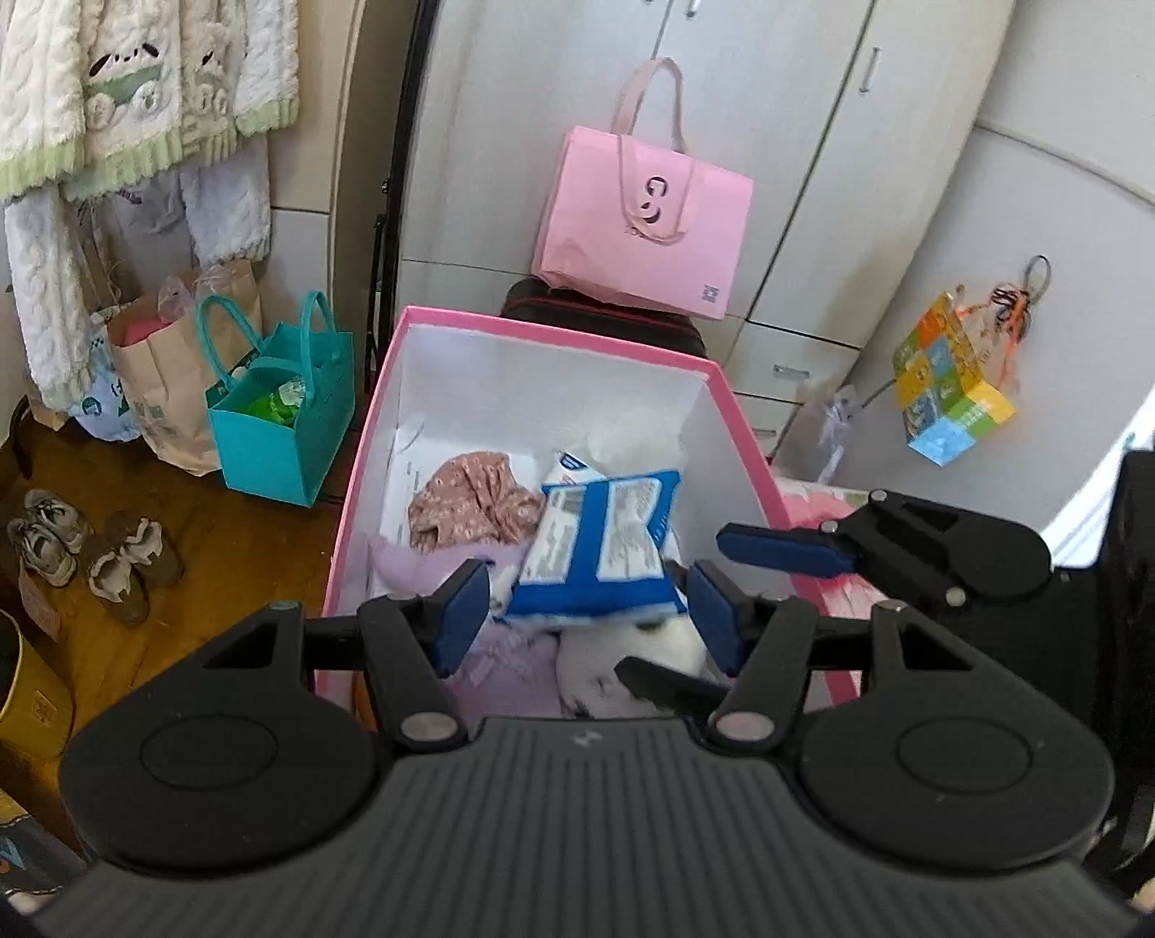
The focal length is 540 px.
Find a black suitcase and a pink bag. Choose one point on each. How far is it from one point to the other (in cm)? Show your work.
Black suitcase: pixel (531, 301), depth ≈ 83.6 cm
Pink bag: pixel (643, 226), depth ≈ 78.5 cm
Gap across the image ≈ 20.7 cm
Depth gap = 83.6 − 78.5 = 5.1 cm
Total distance = √(gap across the image² + depth gap²) = √(20.7² + 5.1²) = 21.3 cm
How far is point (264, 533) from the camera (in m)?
0.963
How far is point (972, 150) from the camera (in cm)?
80.0
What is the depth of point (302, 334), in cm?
74.0
